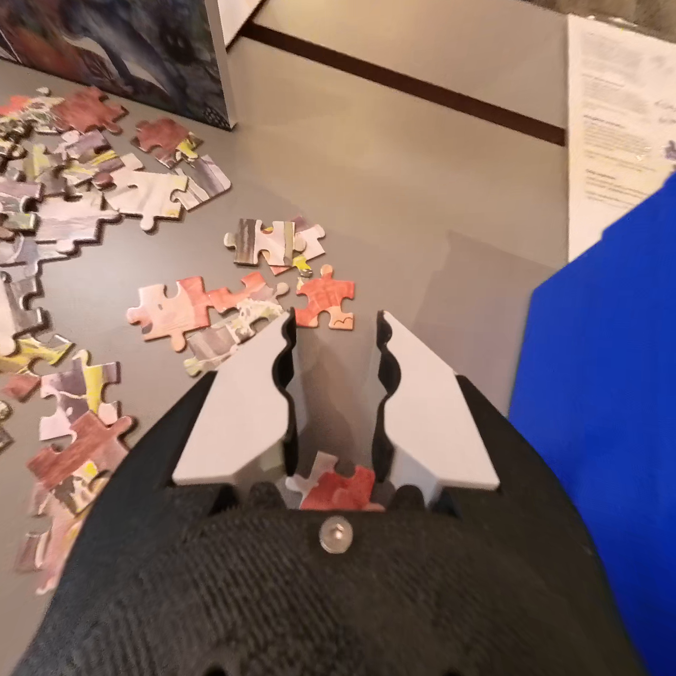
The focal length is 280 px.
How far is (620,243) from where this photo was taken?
0.391ft

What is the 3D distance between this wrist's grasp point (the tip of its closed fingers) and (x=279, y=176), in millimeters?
108

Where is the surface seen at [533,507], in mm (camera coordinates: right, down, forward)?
(40, 34, 58)

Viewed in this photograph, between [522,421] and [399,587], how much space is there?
127 mm

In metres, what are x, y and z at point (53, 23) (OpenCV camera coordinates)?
(-0.170, -0.188, 0.169)

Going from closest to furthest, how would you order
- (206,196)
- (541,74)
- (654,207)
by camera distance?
(654,207), (206,196), (541,74)

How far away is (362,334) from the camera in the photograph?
162 mm

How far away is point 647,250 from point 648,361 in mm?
46

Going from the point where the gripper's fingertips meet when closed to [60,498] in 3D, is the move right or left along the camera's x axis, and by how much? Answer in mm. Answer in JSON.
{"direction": "left", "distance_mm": 124}

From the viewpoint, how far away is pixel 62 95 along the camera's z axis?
0.635ft

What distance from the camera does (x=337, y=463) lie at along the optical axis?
0.142 m

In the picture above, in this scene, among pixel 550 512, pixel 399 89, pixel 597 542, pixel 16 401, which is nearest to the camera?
pixel 550 512

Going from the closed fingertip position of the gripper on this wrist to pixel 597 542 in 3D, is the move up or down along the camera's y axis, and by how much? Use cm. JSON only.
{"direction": "down", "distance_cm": 7.4}

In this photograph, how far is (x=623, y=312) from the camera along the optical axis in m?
0.104

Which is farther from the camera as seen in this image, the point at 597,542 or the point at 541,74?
the point at 541,74

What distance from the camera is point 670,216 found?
9.9 centimetres

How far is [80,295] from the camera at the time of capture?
0.155 metres

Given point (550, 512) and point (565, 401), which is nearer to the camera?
point (550, 512)

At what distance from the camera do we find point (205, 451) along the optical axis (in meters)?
0.068

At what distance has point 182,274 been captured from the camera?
164 mm

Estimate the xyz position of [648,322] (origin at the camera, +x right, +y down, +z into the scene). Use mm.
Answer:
(101, -5, 92)

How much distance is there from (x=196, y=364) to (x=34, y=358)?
0.079 meters

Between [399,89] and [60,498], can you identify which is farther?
[399,89]

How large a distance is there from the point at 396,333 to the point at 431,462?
0.056m

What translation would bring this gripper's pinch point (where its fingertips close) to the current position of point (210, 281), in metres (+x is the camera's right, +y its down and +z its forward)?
(-0.074, -0.019, 0.012)

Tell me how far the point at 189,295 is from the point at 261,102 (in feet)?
0.521

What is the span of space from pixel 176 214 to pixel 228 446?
16.0 centimetres
